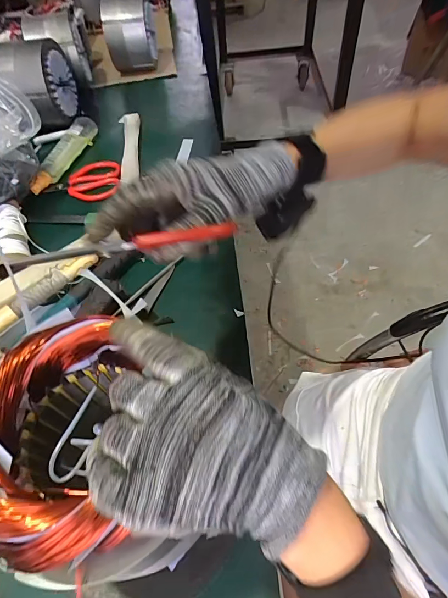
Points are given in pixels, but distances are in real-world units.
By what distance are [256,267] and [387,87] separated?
6.389 ft

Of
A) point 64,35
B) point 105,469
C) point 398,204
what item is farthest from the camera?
point 398,204

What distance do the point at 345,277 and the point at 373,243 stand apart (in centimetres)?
21.3

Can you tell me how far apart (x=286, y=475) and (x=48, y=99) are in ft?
2.587

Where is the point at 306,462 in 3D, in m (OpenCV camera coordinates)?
(0.045, 0.088, 0.189)

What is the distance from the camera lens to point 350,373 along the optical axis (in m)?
0.600

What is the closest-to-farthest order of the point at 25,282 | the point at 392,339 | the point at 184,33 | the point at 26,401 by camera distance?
1. the point at 26,401
2. the point at 25,282
3. the point at 392,339
4. the point at 184,33

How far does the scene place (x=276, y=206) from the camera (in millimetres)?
341

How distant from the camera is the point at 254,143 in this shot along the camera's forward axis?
164.2 centimetres

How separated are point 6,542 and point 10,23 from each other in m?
1.521

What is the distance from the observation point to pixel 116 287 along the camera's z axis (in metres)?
0.465

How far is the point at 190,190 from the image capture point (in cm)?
26.3

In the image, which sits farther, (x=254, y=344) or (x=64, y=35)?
(x=254, y=344)

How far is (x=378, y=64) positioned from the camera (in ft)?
7.455

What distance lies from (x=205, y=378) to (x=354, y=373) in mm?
475

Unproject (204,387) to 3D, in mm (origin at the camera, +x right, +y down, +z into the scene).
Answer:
(-10, 45, 178)

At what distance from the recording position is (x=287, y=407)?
587mm

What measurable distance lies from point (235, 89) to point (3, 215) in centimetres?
221.8

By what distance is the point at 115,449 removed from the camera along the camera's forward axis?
0.168m

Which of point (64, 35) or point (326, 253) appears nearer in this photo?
point (64, 35)

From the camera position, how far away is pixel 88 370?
10.15 inches

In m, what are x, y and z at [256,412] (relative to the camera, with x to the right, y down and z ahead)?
(0.017, 0.060, 0.187)

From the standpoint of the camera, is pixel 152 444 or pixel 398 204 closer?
pixel 152 444
